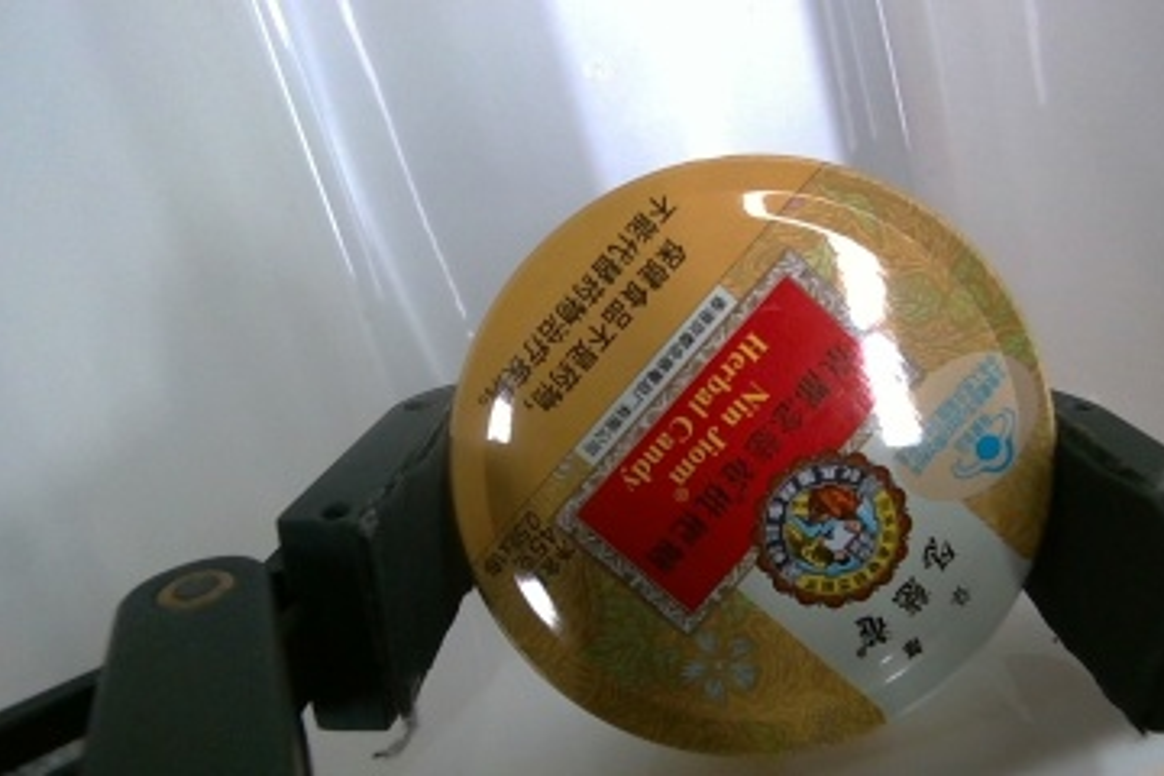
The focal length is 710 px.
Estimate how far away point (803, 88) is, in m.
0.185
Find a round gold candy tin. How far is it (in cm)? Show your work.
Pixel: (751, 428)
Opposite edges: (454, 455), (1049, 455)
Span in pixels = 1049 − 454 = 595 px
Actual span ≈ 6.8 cm
Depth = focal length × actual span / span in pixels = 710 × 6.8 / 595 = 8.1 cm
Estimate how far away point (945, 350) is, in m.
0.078
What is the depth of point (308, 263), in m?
0.179
